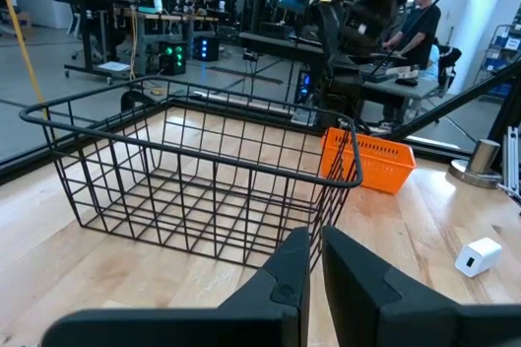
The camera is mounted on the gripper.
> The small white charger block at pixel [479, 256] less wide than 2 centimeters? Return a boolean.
False
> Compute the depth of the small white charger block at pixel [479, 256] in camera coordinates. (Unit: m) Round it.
0.35 meters
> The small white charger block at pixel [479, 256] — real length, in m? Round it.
0.06 meters
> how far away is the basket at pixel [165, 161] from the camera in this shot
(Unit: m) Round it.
0.48 meters
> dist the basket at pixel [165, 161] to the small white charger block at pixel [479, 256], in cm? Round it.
43 centimeters
